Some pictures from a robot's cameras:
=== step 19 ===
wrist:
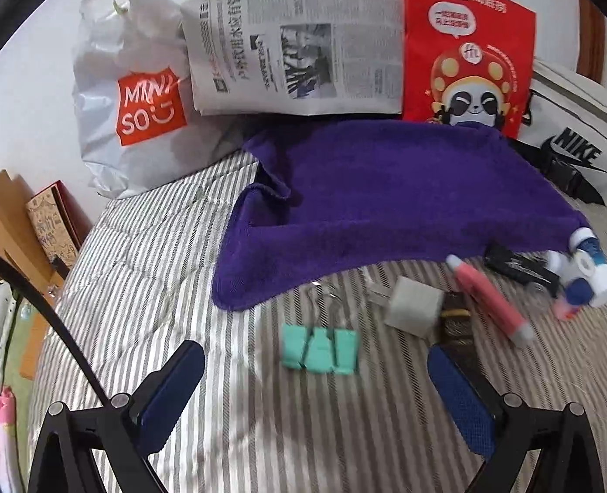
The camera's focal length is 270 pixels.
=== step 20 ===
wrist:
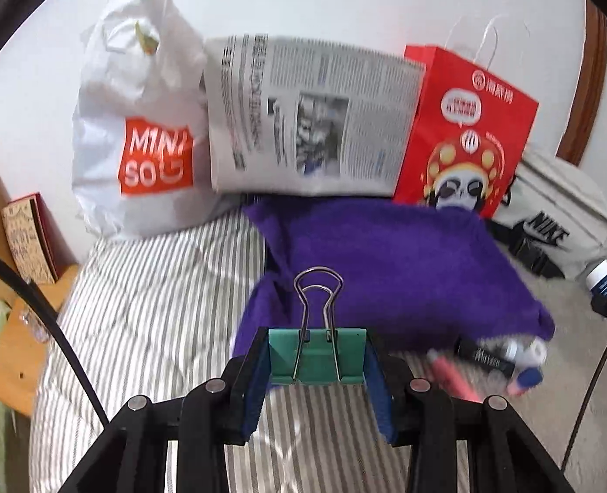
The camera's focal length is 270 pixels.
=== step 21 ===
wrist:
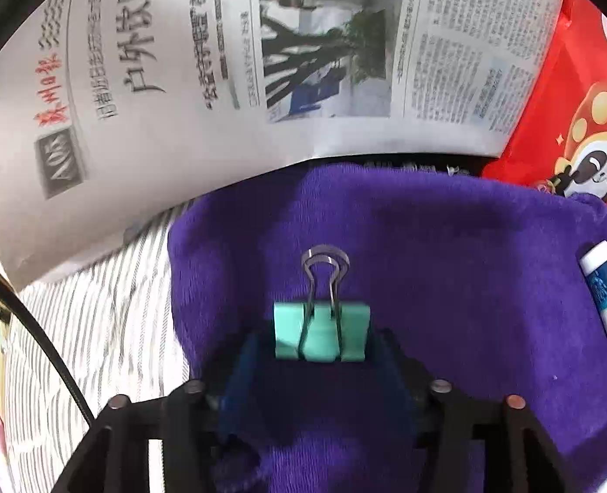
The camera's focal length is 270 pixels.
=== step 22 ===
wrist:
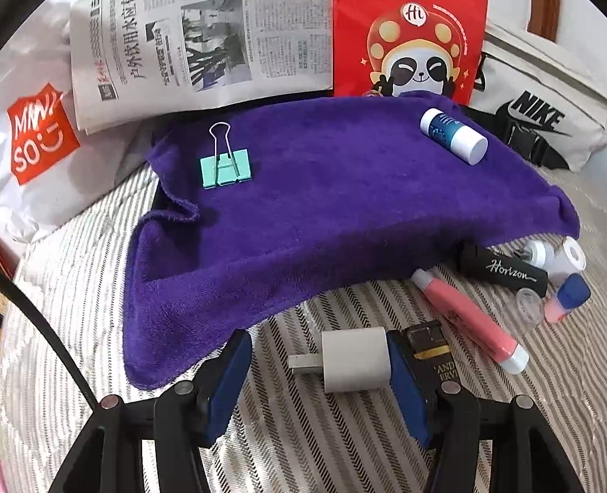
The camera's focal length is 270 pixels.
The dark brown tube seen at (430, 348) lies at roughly 11.5 cm from the camera.
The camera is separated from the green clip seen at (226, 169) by 21.1 cm.
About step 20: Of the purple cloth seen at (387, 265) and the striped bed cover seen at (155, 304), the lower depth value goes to the striped bed cover.
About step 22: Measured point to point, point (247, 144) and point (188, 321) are 19.1 cm apart.
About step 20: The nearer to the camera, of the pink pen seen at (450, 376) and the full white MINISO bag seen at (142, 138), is the pink pen.
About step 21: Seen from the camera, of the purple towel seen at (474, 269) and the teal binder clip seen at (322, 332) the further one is the purple towel.
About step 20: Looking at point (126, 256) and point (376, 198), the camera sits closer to point (126, 256).
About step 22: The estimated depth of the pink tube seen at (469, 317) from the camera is 11.9 cm.
